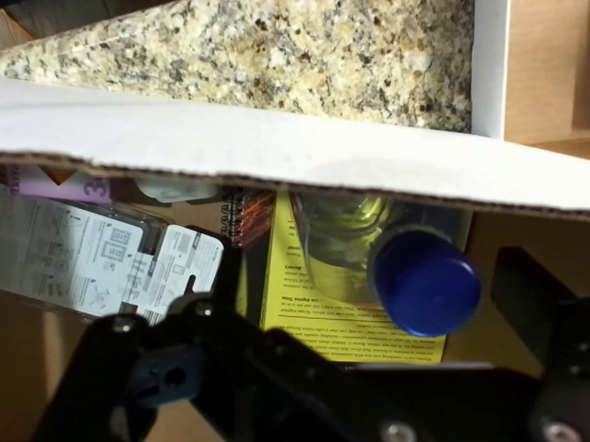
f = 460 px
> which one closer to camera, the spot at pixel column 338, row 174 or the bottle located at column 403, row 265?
Should be the spot at pixel column 338, row 174.
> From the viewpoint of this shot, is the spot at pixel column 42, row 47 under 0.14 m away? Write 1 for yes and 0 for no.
0
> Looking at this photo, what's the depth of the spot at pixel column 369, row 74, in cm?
Looks like 33.6 cm.
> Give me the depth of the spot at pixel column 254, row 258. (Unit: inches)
Approximately 13.9 in.
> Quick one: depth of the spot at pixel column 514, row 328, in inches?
Depth: 5.8 in.
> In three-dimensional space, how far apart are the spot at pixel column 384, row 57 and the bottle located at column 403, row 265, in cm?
They're about 23.7 cm apart.
